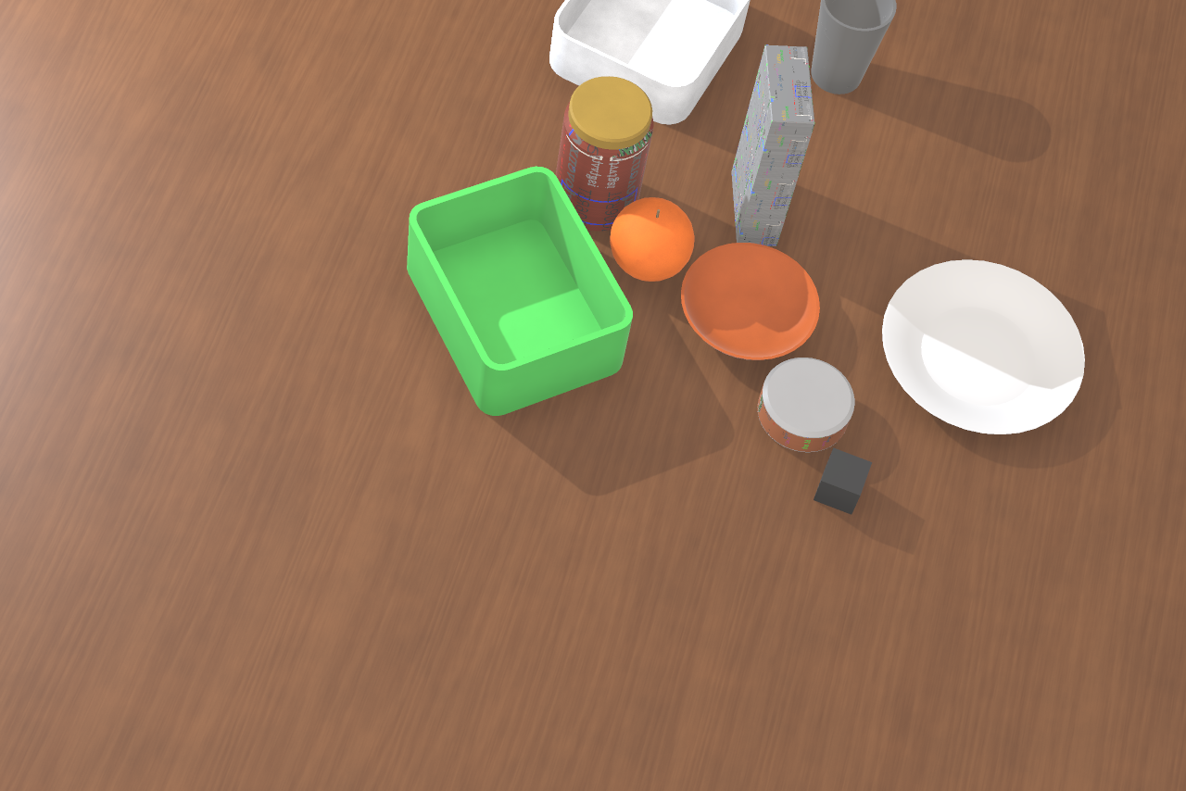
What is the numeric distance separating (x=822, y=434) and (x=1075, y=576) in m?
0.258

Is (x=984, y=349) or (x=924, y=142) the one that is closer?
(x=984, y=349)

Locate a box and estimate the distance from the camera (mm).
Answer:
[772, 144], 1868 mm

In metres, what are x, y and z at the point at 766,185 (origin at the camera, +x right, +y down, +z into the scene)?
(0.161, -0.194, 1.921)

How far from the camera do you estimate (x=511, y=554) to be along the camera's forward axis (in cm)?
180.8

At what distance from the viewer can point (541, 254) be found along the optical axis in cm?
197.0

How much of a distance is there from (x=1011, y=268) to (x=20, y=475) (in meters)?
0.951

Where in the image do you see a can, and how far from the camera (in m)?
[805, 405], 1.876 m

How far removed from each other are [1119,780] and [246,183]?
38.03 inches

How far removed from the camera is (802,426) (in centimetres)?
186.4

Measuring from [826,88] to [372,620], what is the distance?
0.744 m

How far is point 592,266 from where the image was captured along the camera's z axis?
1.897 meters

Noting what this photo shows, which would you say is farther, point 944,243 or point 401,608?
point 944,243

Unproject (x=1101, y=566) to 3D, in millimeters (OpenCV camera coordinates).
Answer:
(456, 153, 1863)

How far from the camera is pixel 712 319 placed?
195.1 centimetres

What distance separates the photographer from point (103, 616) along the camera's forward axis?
68.48 inches

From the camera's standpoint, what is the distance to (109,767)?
167.3 centimetres

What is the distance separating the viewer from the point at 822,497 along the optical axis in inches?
73.15
